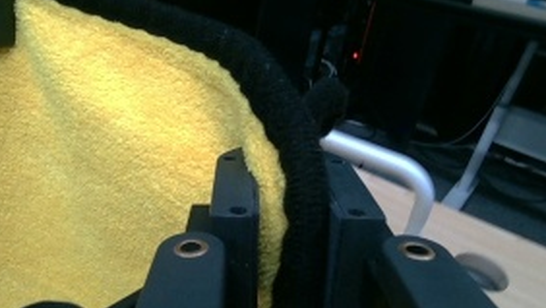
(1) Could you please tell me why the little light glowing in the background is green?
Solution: It's actually red, not green.
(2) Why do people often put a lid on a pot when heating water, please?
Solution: A lid keeps the heat in, so the water boils sooner and uses less energy.
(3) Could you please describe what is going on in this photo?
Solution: A pair of black gripper fingers is positioned around the dark edge of a fuzzy yellow cloth. A pale, bent bar and a light wooden-looking surface with a round hole are off to the right. The background is dim, with a small red light and some cables.
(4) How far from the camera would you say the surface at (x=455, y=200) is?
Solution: 158.7 cm
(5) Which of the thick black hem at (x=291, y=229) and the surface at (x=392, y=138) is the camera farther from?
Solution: the surface at (x=392, y=138)
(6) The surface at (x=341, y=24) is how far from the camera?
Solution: 191.7 cm
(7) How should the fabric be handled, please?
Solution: Grip it gently by its thick border and lift slowly so that it doesn't snag or slip.
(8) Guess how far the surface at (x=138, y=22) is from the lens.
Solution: 13.8 cm
